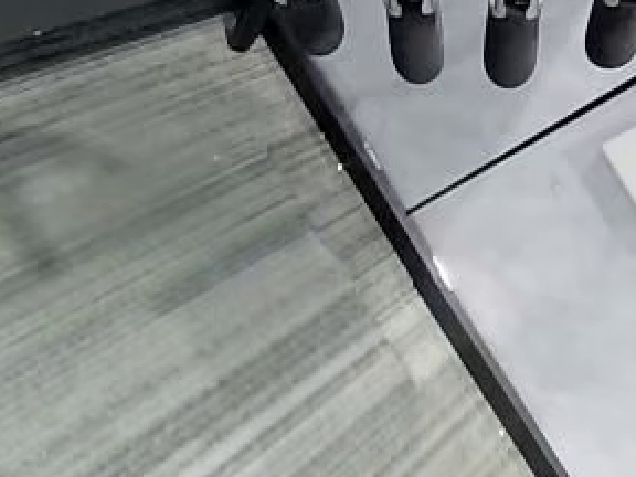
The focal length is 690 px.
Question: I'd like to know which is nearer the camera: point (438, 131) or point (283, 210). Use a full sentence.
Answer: Looking at point (438, 131) and point (283, 210), the camera sits closer to point (438, 131).

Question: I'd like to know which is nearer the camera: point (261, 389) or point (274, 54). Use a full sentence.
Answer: Looking at point (261, 389) and point (274, 54), the camera sits closer to point (261, 389).

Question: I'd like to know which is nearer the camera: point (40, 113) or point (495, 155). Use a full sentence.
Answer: Looking at point (40, 113) and point (495, 155), the camera sits closer to point (495, 155).

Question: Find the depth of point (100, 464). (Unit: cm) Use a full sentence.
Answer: In camera coordinates, point (100, 464) has a depth of 61.5 centimetres.

